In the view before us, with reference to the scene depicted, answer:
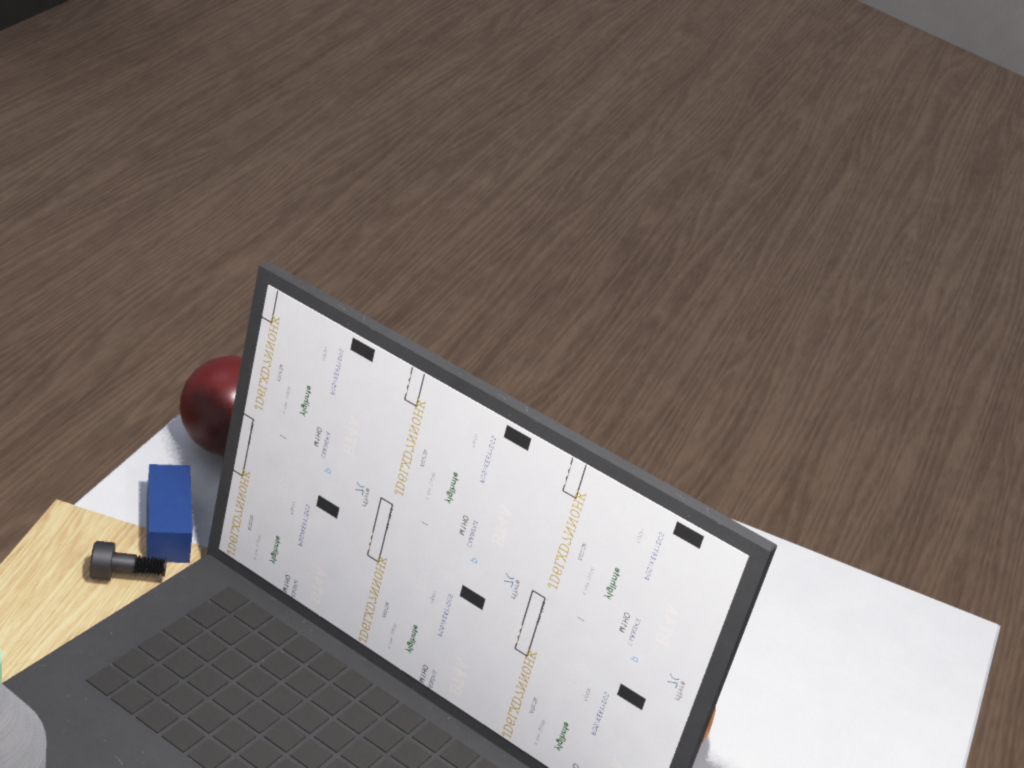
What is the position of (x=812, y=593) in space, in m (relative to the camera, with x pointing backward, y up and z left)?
(-1.089, -0.139, -0.199)

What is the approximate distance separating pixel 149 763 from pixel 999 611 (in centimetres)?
151.2

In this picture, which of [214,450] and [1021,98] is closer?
[214,450]

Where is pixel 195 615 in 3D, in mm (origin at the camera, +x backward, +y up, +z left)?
(-947, -133, 182)

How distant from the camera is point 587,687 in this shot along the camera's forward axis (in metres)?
0.858

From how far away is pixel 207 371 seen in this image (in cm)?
106.6

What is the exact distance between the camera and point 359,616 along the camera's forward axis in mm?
937

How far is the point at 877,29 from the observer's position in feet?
12.767

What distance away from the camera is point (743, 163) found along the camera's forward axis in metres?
3.125

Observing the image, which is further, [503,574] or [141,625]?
[141,625]

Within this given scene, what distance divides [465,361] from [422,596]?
1485 millimetres

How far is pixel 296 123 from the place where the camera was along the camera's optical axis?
2.922 metres

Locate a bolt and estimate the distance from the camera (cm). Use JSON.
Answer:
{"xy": [121, 562], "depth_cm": 97.0}

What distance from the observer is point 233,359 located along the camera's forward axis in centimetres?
107.5

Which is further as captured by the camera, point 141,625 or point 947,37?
point 947,37

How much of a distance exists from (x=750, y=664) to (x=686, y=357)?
1.503 metres

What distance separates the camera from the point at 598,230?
2793 mm

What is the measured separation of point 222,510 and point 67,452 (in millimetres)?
1137
